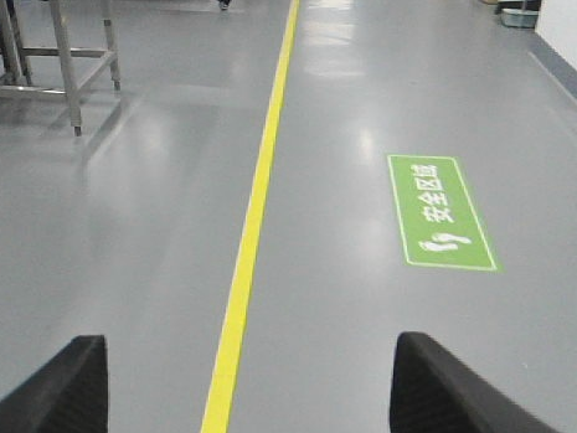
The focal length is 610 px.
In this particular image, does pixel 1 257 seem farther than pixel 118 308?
Yes

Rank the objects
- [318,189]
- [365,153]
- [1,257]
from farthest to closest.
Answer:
1. [365,153]
2. [318,189]
3. [1,257]

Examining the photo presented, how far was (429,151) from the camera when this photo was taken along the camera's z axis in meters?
2.597

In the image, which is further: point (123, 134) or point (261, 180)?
point (123, 134)

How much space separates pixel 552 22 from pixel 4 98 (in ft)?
9.670

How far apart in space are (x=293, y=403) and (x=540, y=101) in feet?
7.764

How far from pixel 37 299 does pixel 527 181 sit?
1801 mm

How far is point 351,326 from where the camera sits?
163.6 centimetres

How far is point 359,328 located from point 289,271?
0.991 feet

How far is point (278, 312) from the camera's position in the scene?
1672 millimetres

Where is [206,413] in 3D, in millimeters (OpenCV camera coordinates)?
(-183, 443, 1361)

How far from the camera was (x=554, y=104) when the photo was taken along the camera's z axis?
10.219ft

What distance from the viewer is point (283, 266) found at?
6.071 ft

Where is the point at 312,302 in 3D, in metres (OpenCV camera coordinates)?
(0.065, 0.240, 1.716)

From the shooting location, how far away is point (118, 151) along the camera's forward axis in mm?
2475

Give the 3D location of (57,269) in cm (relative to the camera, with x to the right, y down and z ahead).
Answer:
(-68.5, 15.9, 178.3)

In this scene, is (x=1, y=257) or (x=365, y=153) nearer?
(x=1, y=257)

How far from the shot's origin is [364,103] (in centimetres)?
303.3

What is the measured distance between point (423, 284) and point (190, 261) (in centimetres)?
69.4

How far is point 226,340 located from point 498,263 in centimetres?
89.2

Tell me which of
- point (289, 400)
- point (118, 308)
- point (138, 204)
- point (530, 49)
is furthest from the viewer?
point (530, 49)

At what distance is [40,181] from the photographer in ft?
7.349

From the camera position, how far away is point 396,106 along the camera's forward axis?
3.033 metres
